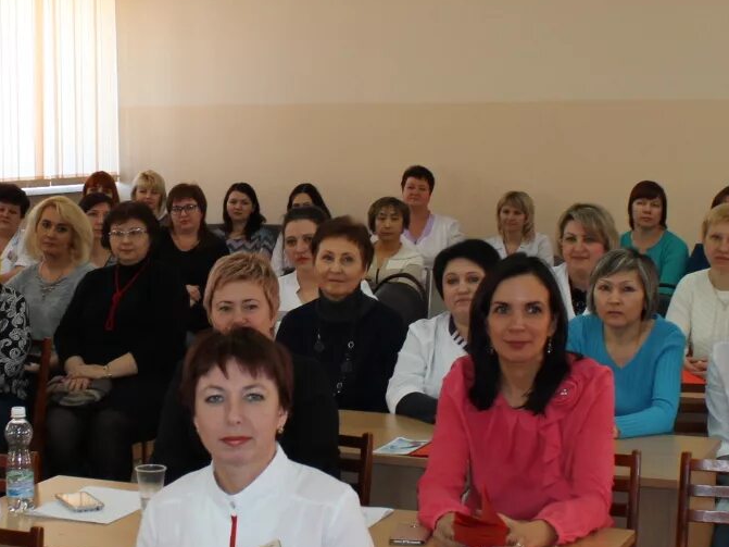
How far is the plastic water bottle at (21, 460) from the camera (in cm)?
391.0
